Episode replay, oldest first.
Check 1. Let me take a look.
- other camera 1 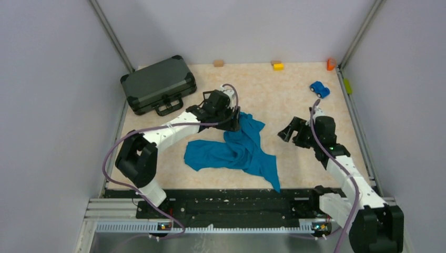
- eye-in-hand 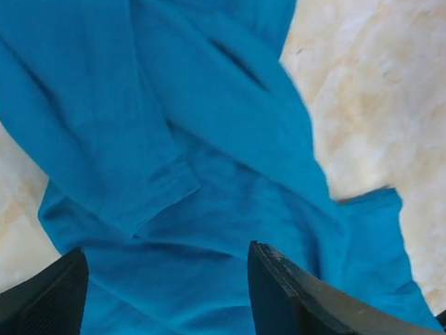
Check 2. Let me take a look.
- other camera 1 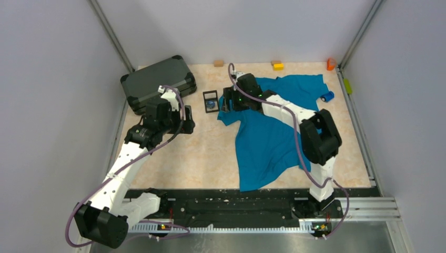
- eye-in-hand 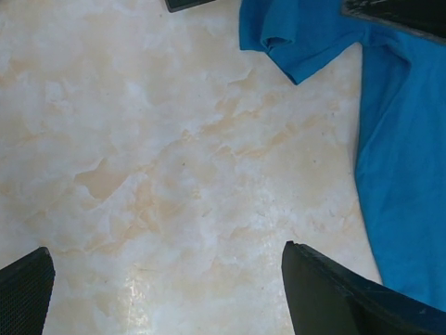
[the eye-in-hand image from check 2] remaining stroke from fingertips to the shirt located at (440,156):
8 inches
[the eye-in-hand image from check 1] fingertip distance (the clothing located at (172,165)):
4 inches
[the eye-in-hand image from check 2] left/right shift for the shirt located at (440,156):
Right 10 inches
